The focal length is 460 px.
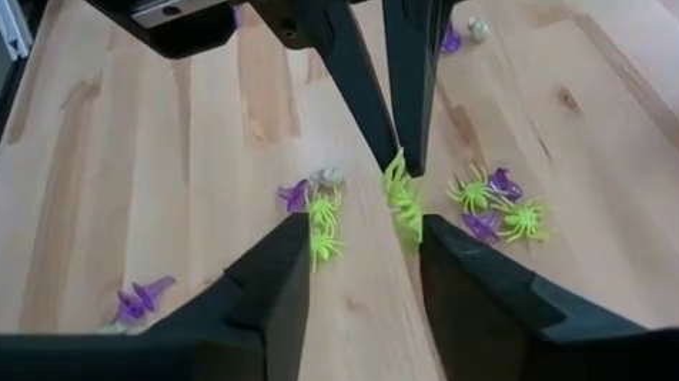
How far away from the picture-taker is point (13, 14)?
477 millimetres

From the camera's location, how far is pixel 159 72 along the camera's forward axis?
40.6 centimetres

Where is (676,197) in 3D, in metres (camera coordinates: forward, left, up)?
(0.244, -0.177, -0.004)

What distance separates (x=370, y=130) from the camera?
0.412 feet

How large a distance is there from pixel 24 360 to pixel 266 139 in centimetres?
30.4

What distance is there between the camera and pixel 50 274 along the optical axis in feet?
1.03

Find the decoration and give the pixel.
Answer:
[402, 199]

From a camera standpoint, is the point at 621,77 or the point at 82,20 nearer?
the point at 621,77

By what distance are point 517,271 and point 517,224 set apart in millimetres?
190

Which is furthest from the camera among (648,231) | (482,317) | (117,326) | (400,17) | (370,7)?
(370,7)

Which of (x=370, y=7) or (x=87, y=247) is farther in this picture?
(x=370, y=7)

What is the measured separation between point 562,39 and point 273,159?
217 mm

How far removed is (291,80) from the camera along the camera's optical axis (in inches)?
14.08

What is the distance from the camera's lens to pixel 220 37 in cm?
18.7

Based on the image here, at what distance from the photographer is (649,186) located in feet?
0.82

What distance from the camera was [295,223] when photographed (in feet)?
0.33

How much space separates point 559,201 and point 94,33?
18.32 inches

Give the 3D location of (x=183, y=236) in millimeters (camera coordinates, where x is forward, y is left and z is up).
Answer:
(305, 103, -30)
